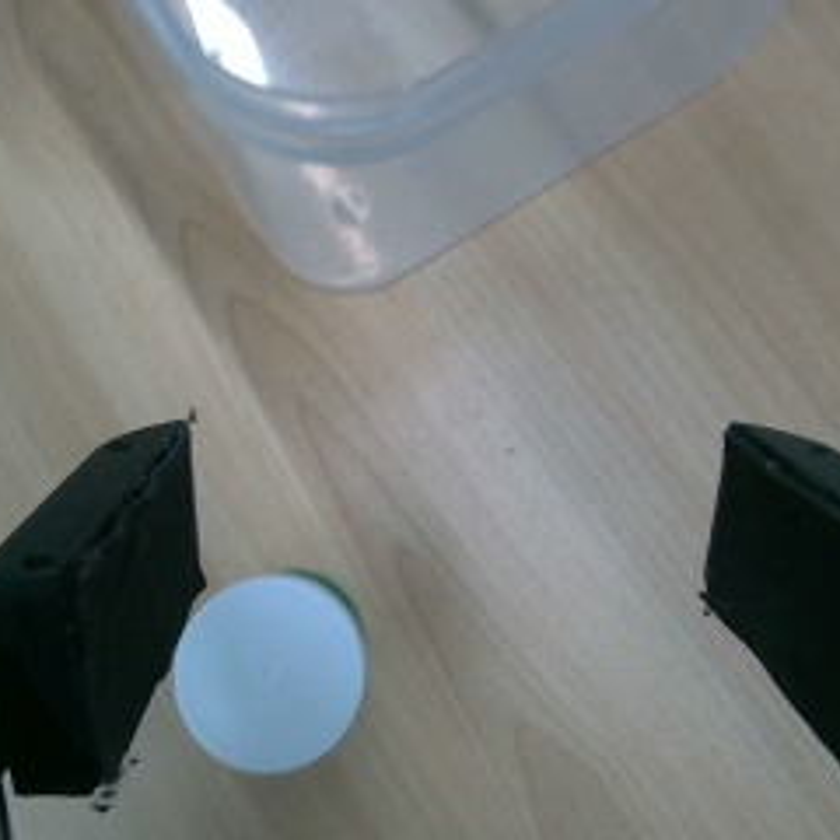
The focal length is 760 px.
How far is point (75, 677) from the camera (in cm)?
6.7
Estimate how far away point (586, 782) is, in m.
0.206
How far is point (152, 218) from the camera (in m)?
0.230
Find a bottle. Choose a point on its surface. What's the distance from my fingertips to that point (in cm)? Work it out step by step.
Where the fingertips would meet: pixel (447, 463), depth ≈ 11.2 cm
Bottle: pixel (271, 670), depth ≈ 15.8 cm
Ahead = object depth − fingertip depth = 15.8 − 11.2 = 4.6 cm
Right of the fingertips ≈ -3.3 cm
Down from the fingertips ≈ 4.6 cm
Total distance = √(ahead² + right² + down²) = √(4.6² + (-3.3)² + 4.6²) = 7.3 cm
